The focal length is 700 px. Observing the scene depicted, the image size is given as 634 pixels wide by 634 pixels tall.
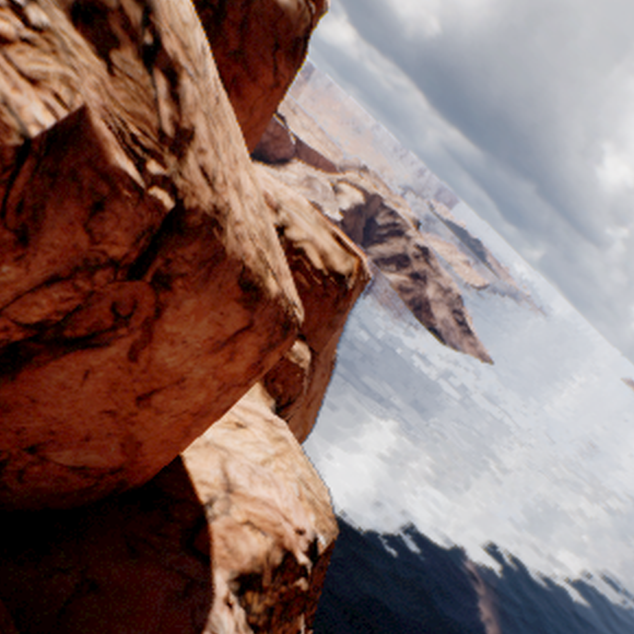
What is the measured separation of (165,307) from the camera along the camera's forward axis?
15.7 meters

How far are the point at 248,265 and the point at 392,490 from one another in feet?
189

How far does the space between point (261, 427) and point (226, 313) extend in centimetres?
1013

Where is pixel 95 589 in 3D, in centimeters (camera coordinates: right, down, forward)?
(-606, 742, 1766)

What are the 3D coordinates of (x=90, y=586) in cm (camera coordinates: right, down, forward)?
(-616, 734, 1760)

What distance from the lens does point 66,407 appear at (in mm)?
15930

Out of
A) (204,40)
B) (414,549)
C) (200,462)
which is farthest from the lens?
(414,549)

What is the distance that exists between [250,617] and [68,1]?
54.8ft

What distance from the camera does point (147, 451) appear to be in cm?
1872

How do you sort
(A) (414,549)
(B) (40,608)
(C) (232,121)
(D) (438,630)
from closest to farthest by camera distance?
(B) (40,608) → (C) (232,121) → (D) (438,630) → (A) (414,549)

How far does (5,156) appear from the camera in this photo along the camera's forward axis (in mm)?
9993

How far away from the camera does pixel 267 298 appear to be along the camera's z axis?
18.6 meters

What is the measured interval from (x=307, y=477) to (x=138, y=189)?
624 inches

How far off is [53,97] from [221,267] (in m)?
6.18

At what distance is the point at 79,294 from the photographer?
12988 millimetres

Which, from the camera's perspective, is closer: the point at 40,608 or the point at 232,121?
the point at 40,608

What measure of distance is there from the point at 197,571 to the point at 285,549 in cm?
337

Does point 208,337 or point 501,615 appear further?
point 501,615

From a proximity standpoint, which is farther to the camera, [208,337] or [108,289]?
[208,337]

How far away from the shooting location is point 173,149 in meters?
14.5

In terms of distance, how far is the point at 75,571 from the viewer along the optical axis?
57.8 ft

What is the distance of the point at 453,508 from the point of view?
259 ft

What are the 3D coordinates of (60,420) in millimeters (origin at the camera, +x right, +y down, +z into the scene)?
(-6162, 2520, 16088)
